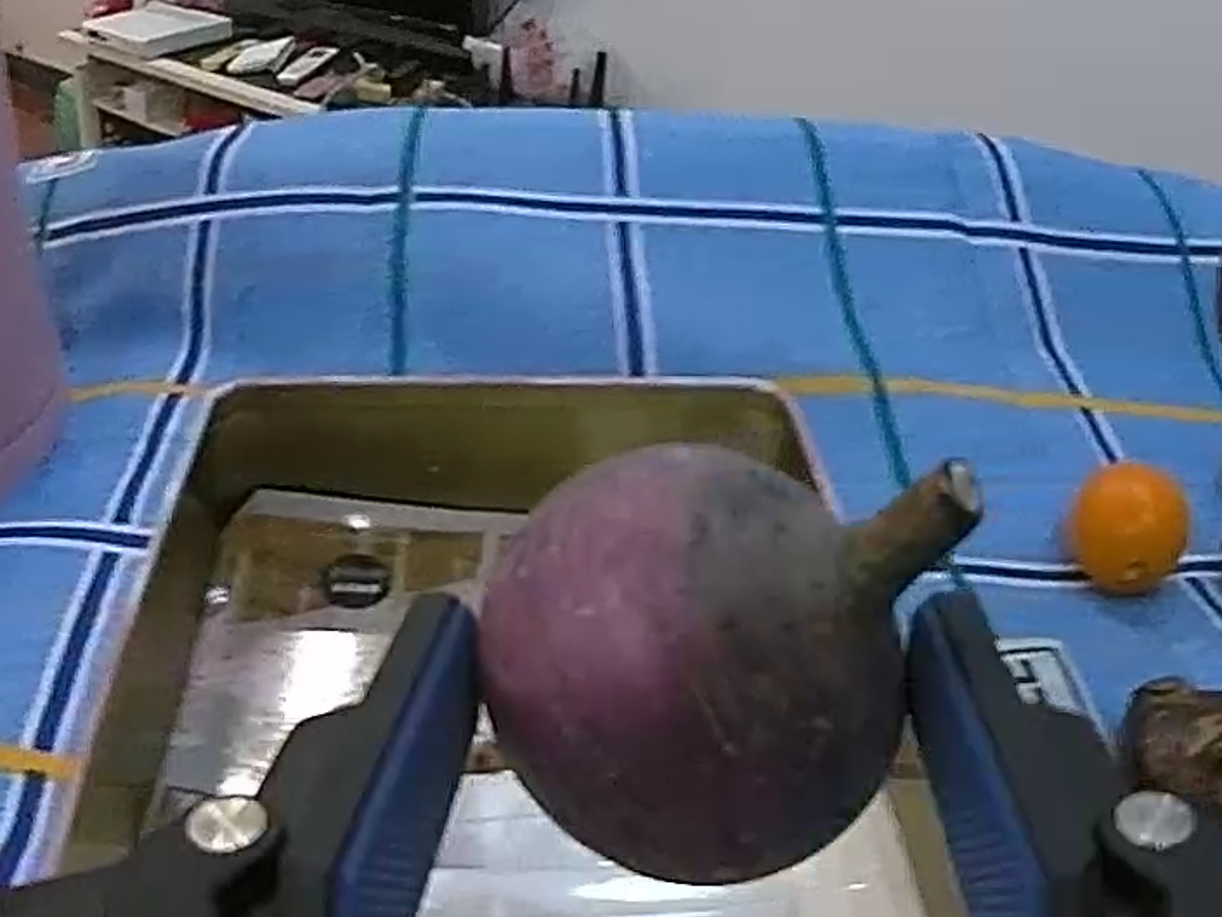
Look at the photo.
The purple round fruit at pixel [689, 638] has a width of 45 mm.
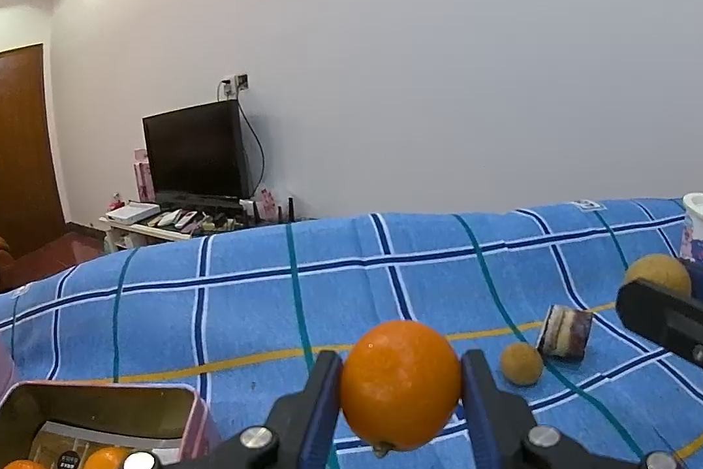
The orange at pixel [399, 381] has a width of 34 mm.
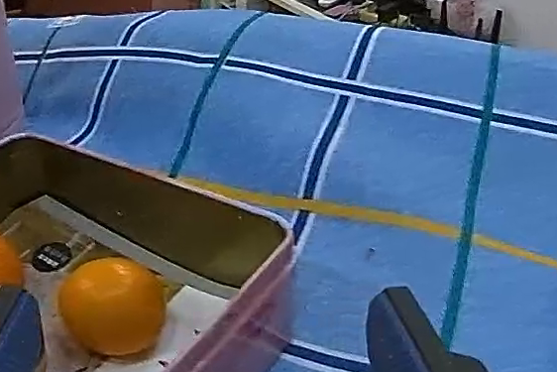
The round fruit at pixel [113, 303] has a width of 39 mm.
